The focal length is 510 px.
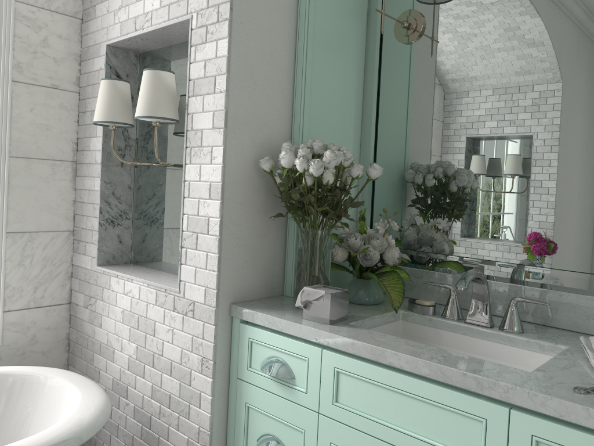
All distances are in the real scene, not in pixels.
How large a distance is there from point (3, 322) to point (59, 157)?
2.80ft

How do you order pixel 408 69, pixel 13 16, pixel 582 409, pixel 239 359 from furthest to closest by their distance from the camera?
pixel 13 16 → pixel 408 69 → pixel 239 359 → pixel 582 409

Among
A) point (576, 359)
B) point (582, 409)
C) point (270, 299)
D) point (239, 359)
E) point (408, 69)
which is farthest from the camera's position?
point (408, 69)

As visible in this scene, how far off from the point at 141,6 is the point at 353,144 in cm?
114

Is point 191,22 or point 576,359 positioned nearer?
point 576,359

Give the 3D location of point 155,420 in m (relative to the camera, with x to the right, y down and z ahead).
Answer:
(-0.60, 0.93, 2.17)

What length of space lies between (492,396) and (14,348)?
7.47 ft

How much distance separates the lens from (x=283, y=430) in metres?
1.78

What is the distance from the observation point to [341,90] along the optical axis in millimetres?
2310

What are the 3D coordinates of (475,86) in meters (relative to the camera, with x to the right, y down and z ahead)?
(0.72, -0.46, 2.08)

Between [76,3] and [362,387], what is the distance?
7.75 feet

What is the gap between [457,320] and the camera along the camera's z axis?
1884 millimetres

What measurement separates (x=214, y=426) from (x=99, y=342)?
0.88 meters

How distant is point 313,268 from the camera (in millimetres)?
1908

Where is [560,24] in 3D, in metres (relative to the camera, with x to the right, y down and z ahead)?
(0.96, -0.64, 1.87)

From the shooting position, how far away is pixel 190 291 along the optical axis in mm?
2023

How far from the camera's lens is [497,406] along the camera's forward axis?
128cm

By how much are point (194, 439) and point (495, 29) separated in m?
1.99

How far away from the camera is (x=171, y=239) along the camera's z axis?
244 cm

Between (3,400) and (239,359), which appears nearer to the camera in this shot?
(239,359)

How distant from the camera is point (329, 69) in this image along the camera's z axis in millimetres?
2243

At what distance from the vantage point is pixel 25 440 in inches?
63.7
